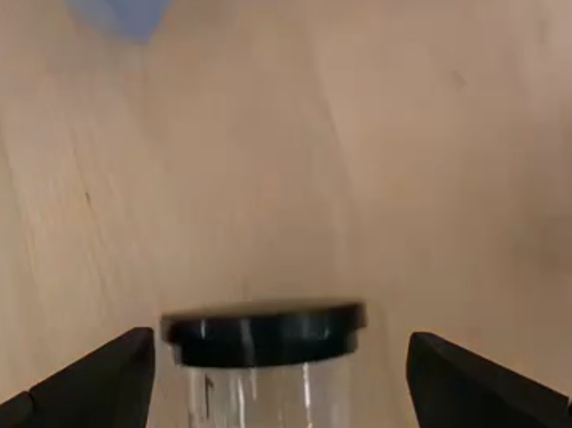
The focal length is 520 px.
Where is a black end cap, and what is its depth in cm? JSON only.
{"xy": [265, 335], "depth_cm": 9.7}
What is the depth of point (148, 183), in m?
0.147
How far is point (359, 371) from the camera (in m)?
0.137
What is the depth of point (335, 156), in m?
0.140
